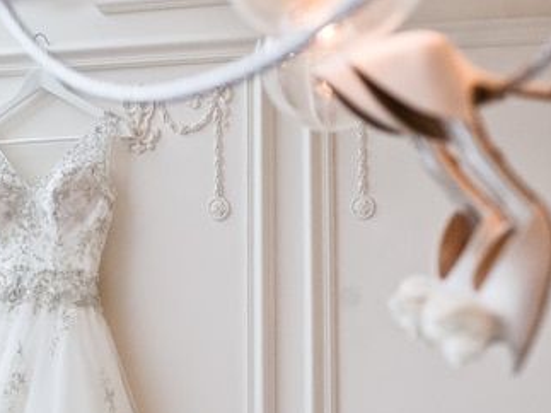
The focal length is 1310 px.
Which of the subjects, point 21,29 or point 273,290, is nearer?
point 21,29

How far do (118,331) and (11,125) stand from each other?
2.23ft

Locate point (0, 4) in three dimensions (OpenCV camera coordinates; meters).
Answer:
(-0.29, -0.21, 1.35)

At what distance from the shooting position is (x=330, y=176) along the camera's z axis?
349cm

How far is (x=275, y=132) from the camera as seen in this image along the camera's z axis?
3.54m

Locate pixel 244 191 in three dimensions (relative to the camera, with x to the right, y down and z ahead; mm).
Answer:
(-83, -39, 3544)

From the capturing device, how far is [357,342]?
11.3ft

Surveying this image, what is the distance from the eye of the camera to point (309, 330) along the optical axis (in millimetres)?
3439

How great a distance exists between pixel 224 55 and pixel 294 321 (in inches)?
29.6

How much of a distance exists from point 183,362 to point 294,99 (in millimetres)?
2135

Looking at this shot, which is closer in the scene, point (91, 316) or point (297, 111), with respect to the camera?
point (297, 111)

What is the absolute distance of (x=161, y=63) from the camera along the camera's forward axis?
3642mm

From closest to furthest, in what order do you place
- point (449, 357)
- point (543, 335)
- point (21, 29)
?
point (449, 357) → point (21, 29) → point (543, 335)

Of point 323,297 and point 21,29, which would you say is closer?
point 21,29

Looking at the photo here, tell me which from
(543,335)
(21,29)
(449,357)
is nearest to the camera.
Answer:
(449,357)

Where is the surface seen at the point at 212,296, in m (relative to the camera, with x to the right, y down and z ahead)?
(-0.17, 0.24, 3.54)

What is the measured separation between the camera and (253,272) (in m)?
3.51

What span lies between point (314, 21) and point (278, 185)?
237cm

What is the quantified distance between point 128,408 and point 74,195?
589mm

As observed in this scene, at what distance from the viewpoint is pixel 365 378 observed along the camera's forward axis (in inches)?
135

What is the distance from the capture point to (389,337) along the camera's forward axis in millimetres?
3409

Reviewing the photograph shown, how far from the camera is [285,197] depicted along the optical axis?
3.52 m

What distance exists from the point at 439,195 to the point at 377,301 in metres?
0.32
